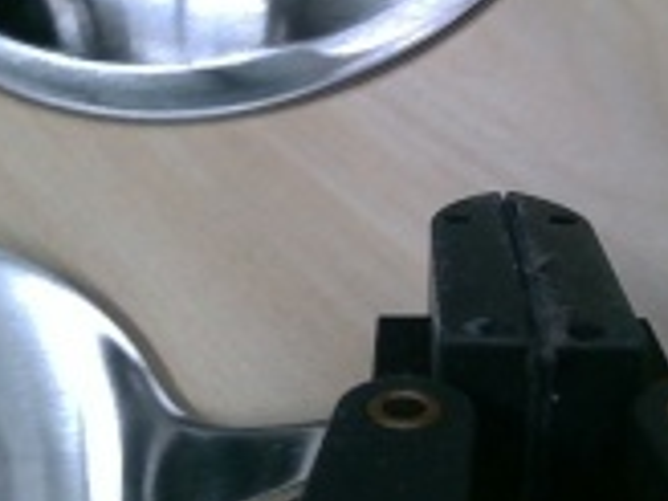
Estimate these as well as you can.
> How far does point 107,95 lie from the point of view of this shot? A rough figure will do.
154 mm
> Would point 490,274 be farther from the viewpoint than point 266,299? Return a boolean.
false
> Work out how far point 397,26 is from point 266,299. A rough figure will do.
51 mm
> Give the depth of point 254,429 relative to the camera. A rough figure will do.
131 mm
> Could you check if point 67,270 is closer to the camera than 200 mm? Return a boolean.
true
